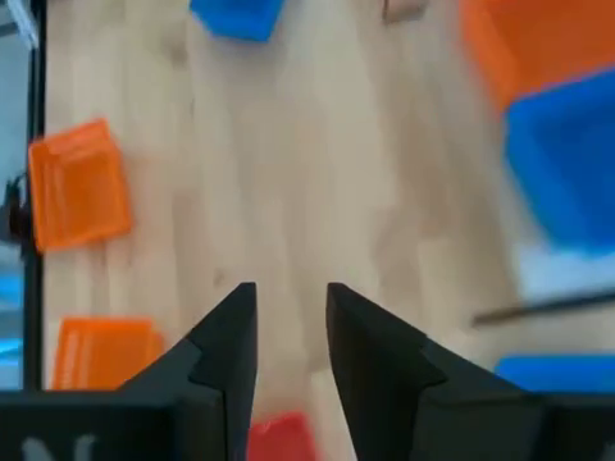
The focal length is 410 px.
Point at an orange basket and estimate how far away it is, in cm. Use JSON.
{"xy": [81, 205], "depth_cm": 56.8}
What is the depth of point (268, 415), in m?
0.46
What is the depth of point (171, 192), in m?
0.55
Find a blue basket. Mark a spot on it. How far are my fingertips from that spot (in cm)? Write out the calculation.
Where the fingertips would meet: at (290, 299), depth ≈ 10.9 cm
Blue basket: at (241, 19), depth ≈ 54.4 cm
Forward = object depth − fingertip depth = 54.4 − 10.9 = 43.5 cm
Right of the fingertips ≈ -2.3 cm
Down from the fingertips ≈ -29.8 cm
Straight-line distance = √(forward² + right² + down²) = √(43.5² + (-2.3)² + (-29.8)²) = 52.8 cm
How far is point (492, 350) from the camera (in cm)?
43.1
